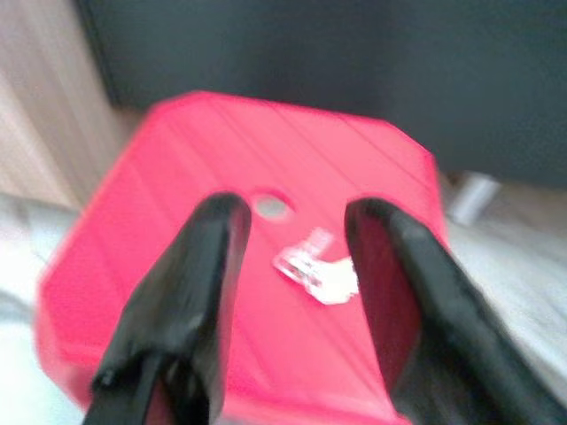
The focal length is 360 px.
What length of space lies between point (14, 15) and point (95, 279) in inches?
16.78

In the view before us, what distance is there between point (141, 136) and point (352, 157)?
0.610ft

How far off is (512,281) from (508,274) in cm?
1.8

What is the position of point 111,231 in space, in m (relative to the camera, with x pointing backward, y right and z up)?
(-0.239, -0.118, -0.015)

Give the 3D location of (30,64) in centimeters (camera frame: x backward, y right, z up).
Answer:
(-47.3, -34.4, 19.7)

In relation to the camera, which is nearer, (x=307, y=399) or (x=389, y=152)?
(x=307, y=399)

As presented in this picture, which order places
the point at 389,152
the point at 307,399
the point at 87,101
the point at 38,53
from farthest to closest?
1. the point at 87,101
2. the point at 38,53
3. the point at 389,152
4. the point at 307,399

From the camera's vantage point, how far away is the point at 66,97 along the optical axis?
54.6cm

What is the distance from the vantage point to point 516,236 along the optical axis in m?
0.86

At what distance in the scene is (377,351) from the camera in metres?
0.08

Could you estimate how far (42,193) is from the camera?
574 millimetres

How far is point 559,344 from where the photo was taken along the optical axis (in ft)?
2.28

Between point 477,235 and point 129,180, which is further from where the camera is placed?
point 477,235

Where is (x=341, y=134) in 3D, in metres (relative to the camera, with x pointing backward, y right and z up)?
(-0.327, 0.052, 0.070)

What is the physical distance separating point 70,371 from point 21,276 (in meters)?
0.62

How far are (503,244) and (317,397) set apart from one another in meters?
0.83

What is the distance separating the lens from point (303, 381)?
18.1 centimetres

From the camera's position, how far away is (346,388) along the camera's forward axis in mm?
180

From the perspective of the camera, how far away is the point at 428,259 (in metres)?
0.06

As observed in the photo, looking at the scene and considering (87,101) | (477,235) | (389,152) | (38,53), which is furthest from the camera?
(477,235)

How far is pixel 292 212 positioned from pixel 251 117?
125 mm

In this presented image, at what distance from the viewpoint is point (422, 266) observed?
63 mm

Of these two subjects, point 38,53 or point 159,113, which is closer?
point 159,113
